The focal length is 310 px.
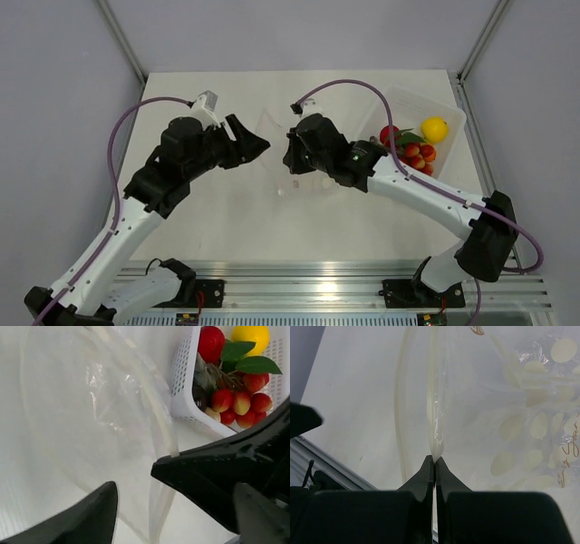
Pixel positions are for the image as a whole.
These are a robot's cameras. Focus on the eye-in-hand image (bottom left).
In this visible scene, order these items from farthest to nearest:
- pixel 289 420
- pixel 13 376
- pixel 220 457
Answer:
pixel 13 376 > pixel 220 457 > pixel 289 420

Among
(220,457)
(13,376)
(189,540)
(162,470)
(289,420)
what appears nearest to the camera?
(289,420)

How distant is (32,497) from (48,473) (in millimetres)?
35

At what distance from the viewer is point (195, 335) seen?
0.465 m

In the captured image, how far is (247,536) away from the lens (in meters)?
0.121

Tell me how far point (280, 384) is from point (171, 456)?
47.7 centimetres

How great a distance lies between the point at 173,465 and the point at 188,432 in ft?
1.101

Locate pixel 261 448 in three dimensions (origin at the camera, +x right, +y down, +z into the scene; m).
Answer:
(0.072, 0.008, 0.184)

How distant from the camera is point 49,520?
0.098 m

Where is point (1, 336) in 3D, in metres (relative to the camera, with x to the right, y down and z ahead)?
(-0.176, -0.121, 0.408)

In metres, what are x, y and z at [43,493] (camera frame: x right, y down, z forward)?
(-0.124, 0.073, 0.396)

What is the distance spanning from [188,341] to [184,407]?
0.386ft

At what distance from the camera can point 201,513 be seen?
54.0cm

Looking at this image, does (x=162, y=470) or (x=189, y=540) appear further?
(x=189, y=540)

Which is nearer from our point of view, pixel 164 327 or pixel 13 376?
pixel 13 376

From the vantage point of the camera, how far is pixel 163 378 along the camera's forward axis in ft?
1.799

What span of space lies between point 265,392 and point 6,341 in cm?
48.2

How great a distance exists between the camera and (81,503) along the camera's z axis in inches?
4.48

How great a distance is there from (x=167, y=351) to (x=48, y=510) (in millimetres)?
341

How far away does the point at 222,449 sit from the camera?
211 millimetres

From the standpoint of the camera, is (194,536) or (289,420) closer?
(289,420)

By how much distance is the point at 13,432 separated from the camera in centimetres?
39.1

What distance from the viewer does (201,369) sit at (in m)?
0.547
